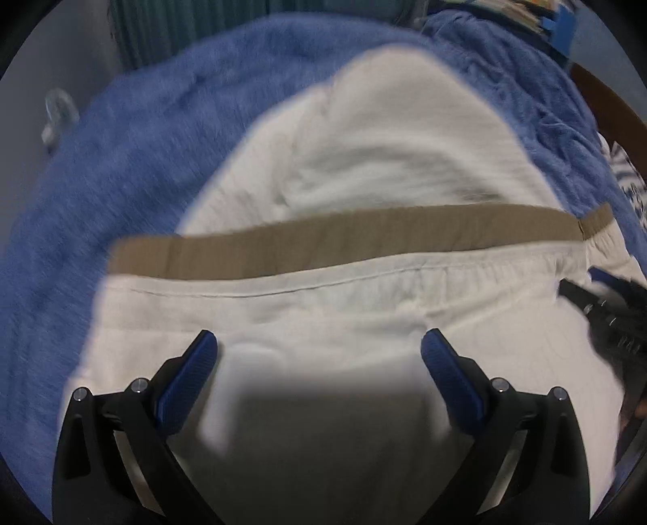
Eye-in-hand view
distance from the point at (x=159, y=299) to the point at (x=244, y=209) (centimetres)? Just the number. 7.6
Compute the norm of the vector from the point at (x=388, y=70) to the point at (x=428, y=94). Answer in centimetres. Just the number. 2.7
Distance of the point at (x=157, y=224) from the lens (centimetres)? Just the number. 18.0
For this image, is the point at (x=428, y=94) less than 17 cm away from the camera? yes
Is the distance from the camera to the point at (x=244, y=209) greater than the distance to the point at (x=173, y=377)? yes
